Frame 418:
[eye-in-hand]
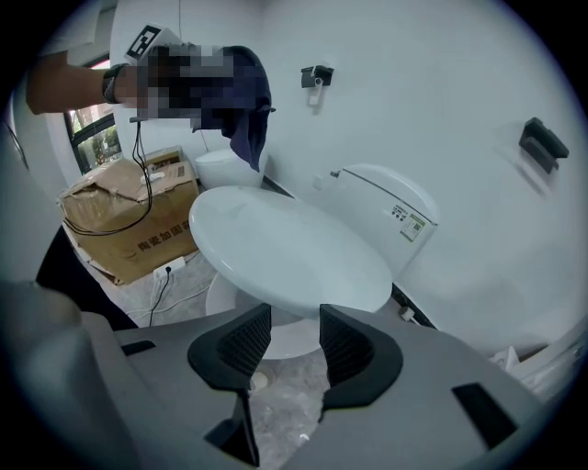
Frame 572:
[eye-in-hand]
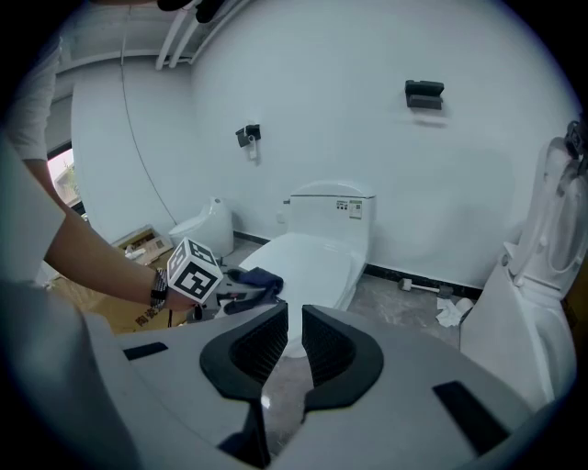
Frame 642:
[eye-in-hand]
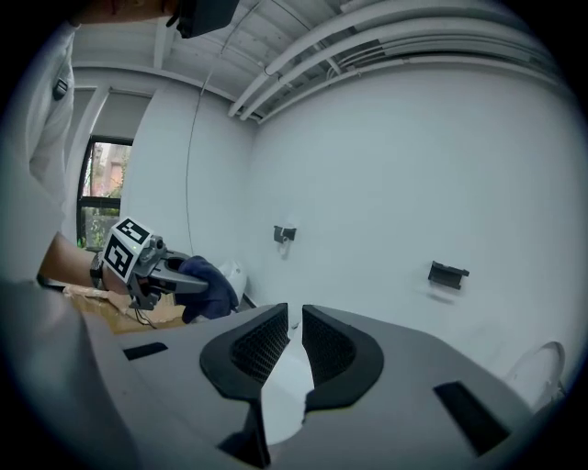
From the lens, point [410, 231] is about 60.0 cm away.
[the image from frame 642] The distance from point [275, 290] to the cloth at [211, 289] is 116.0 cm.
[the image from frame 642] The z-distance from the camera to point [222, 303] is 22.4 cm.
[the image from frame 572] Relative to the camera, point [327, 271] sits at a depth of 38.4 cm.
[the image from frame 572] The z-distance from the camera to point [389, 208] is 67.5 cm.
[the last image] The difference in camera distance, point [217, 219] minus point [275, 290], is 36.8 cm.
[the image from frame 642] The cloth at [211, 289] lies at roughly 21.8 cm from the camera.
